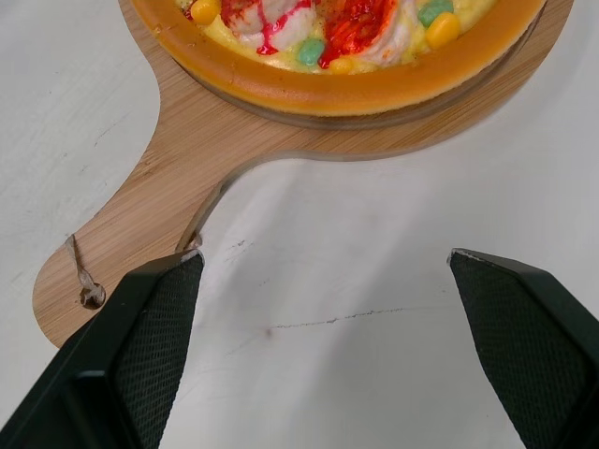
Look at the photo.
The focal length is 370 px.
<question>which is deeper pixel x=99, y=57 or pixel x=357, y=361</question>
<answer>pixel x=99, y=57</answer>
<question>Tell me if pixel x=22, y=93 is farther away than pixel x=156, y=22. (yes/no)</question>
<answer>yes</answer>
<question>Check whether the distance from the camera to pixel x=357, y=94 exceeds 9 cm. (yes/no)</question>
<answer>yes</answer>
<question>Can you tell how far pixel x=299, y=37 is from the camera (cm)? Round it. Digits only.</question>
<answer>13</answer>
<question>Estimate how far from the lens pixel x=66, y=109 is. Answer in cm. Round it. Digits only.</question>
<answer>16</answer>
